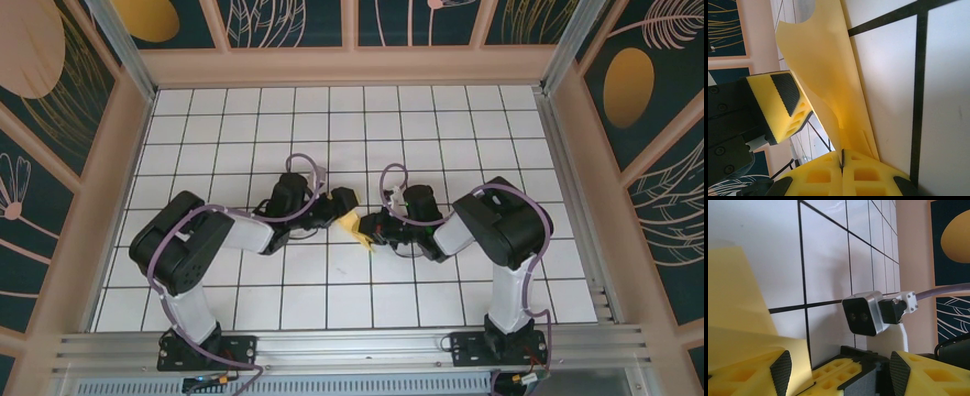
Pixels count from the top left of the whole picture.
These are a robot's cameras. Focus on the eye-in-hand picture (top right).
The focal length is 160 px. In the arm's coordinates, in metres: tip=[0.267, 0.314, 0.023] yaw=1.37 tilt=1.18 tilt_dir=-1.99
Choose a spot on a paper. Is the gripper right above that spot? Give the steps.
Paper: at (826, 73)
Where the gripper would land: (862, 153)
Gap right in the image ≈ -0.019 m
Gap up in the image ≈ 0.048 m
Image right, in the arm's axes = (cos(yaw), sin(yaw)) = (cos(1.37), sin(1.37)) = (0.199, 0.980)
Image up, in the arm's axes = (-sin(yaw), cos(yaw)) = (-0.980, 0.199)
Move = gap right · image right + gap up · image up = -0.019 · (0.199, 0.980) + 0.048 · (-0.980, 0.199) = (-0.051, -0.009) m
New position = tip + move = (0.267, 0.314) + (-0.051, -0.009) = (0.216, 0.305) m
Distance to move = √((-0.051)² + (-0.009)²) = 0.052 m
Lined up (within 0.02 m)? 0.052 ≥ 0.02, so no
